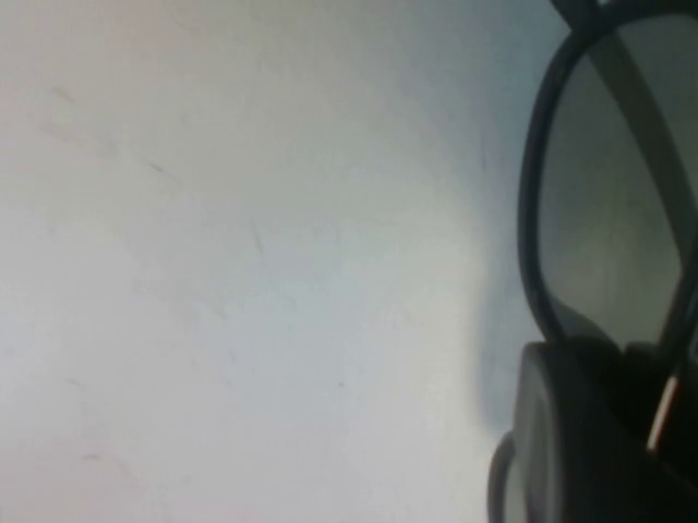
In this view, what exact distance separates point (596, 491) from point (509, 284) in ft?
0.29

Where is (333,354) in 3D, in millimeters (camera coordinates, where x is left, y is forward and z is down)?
(3, 165, 20)

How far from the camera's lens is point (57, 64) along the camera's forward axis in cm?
14.2

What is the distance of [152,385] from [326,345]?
0.156 feet

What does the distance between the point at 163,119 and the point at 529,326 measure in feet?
0.31

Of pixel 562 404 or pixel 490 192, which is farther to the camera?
pixel 490 192

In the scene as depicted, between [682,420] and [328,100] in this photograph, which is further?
[328,100]

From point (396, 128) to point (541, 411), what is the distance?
0.07m

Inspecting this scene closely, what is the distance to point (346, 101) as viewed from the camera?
139 millimetres

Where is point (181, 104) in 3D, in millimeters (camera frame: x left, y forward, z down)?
(35, 142, -37)

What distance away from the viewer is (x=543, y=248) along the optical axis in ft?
0.45

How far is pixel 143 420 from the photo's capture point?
177mm

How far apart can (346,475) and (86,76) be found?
118 millimetres

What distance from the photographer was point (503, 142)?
139 millimetres

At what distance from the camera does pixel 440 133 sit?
0.14m

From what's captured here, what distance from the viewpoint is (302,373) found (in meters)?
0.17

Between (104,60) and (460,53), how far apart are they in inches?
2.92

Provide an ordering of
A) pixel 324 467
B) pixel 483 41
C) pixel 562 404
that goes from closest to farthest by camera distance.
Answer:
1. pixel 562 404
2. pixel 483 41
3. pixel 324 467

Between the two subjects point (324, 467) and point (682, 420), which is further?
point (324, 467)

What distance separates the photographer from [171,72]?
0.14 m

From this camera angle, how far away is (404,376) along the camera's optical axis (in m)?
0.17

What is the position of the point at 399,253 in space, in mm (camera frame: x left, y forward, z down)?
(-12, 153, -5)

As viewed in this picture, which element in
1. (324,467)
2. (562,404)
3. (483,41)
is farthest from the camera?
(324,467)
